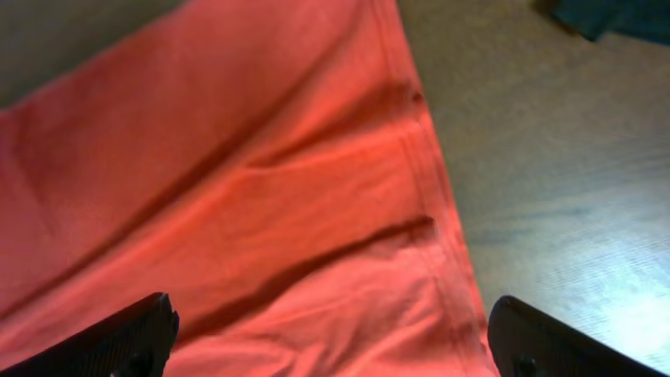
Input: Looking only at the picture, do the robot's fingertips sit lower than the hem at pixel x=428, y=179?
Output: Yes.
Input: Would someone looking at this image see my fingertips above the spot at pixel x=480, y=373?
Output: Yes.
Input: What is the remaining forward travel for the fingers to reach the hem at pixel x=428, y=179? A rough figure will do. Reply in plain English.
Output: The gripper's remaining advance to be level with the hem at pixel x=428, y=179 is 14 centimeters.
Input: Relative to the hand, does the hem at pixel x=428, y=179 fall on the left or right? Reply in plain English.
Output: The lateral correction needed for the hem at pixel x=428, y=179 is to the right.
